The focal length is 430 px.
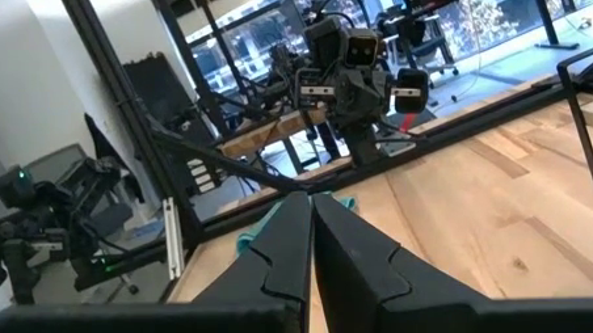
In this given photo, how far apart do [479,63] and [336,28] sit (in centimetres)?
403.1

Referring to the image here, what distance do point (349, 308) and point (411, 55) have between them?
171.52 inches

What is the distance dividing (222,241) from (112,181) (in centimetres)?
29.4

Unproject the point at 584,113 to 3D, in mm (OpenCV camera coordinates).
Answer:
(193, -36, 290)

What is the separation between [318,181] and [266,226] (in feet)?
2.357

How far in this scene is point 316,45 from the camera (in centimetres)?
62.1

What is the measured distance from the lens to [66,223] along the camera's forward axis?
2.694ft

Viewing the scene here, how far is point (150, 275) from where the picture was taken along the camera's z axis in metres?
0.783

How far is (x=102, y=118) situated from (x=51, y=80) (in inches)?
20.58

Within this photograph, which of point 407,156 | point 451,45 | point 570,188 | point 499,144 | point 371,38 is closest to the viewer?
point 570,188

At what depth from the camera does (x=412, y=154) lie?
2.493ft

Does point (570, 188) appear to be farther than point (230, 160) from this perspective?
No

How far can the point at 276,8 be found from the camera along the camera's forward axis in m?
4.018

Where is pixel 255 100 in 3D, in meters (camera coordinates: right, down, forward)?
(-0.224, -0.358, 2.273)

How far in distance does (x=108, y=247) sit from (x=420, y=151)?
2.160 feet

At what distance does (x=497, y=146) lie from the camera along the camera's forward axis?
0.665 meters

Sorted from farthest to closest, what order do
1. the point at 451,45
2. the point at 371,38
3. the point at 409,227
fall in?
1. the point at 451,45
2. the point at 371,38
3. the point at 409,227

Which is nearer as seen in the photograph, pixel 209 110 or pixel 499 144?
pixel 499 144

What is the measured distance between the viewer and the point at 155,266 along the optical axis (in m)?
0.812

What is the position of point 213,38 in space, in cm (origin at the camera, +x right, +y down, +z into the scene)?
(-73.6, -112.8, 366.7)

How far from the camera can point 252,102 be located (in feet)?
7.423

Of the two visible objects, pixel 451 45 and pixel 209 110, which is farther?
pixel 451 45

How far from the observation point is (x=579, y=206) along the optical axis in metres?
0.449
